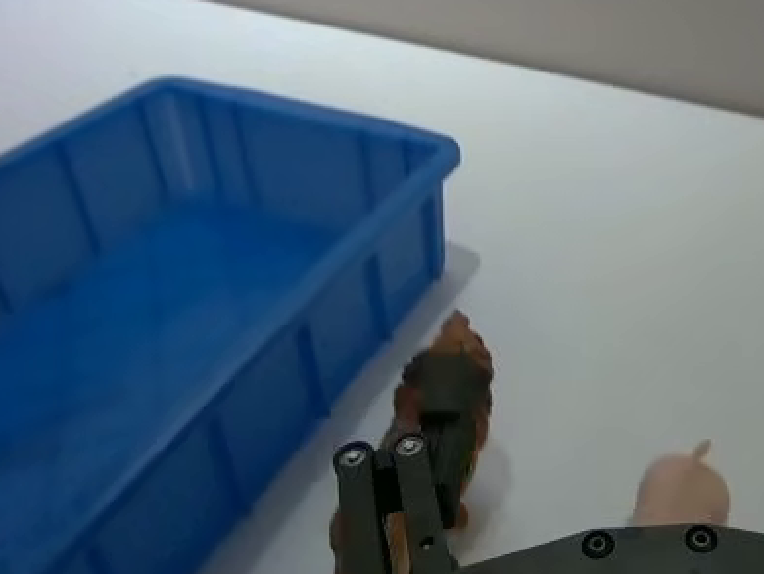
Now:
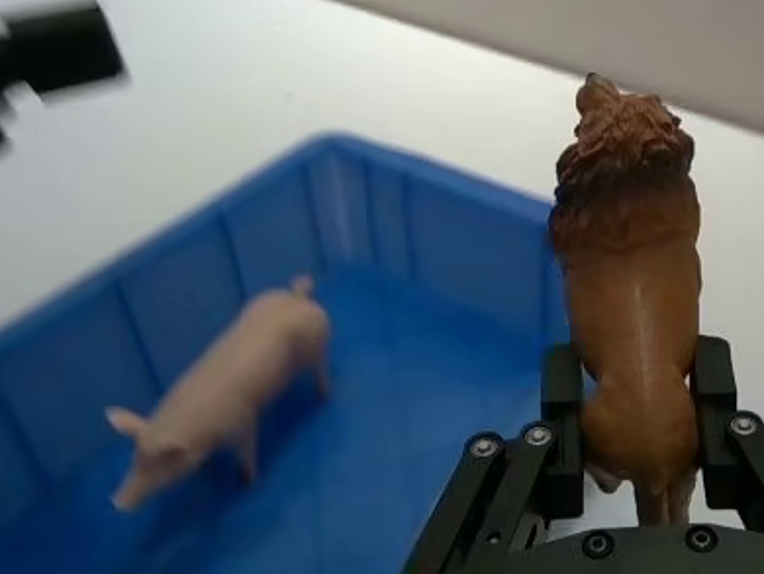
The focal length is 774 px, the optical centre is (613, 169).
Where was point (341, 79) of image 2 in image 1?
[192, 59]
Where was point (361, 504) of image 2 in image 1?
[199, 369]
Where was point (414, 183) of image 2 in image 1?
[242, 111]
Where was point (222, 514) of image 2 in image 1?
[69, 387]
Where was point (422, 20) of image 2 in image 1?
[272, 7]
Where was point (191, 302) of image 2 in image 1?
[33, 219]
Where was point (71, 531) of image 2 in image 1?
out of view
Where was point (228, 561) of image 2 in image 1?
[74, 419]
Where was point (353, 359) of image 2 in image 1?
[195, 268]
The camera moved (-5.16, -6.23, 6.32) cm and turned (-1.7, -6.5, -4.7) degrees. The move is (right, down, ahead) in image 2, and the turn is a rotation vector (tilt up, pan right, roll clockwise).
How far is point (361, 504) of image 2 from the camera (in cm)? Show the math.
Match in image 1: (199, 369)
Lens distortion: small
Corrected for the turn = (199, 369) rotated by (1.7, 6.5, 4.7) degrees = (295, 306)
Parallax in y = 306 - 504 = -198 px
Pixels from centre = 306 - 169 = 137 px
Depth = (focal length * move down - pixels from centre * move ahead) / parallax = (774 * (-6.23) - 137 * 6.32) / (-198) = (-4822.02 - 865.84) / (-198) = -5687.86 / (-198) = 28.7 cm
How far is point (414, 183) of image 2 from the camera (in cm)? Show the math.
Match in image 1: (242, 111)
Lens distortion: small
Corrected for the turn = (242, 111) rotated by (1.7, 6.5, 4.7) degrees = (350, 66)
Parallax in y = 66 - 183 = -117 px
Pixels from centre = 66 - 169 = -103 px
Depth = (focal length * move down - pixels from centre * move ahead) / parallax = (774 * (-6.23) - (-103) * 6.32) / (-117) = (-4822.02 - (-650.96)) / (-117) = -4171.06 / (-117) = 35.7 cm
